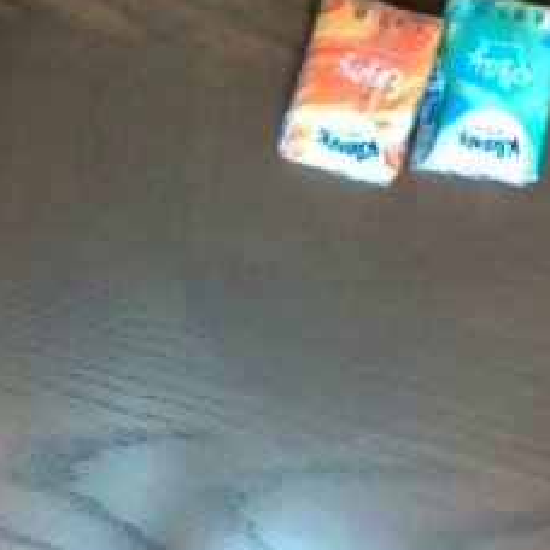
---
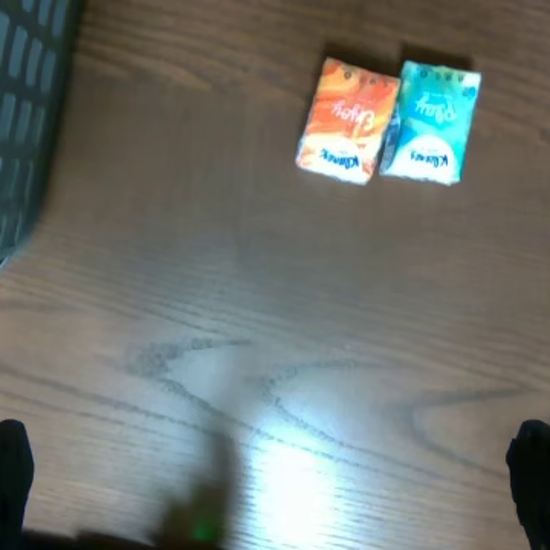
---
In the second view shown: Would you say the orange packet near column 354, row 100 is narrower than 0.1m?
Yes
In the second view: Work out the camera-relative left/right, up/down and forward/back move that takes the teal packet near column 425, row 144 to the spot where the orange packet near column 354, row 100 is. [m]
0.046m left, 0.030m up, 0.003m forward
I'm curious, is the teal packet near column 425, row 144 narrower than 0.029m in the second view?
No
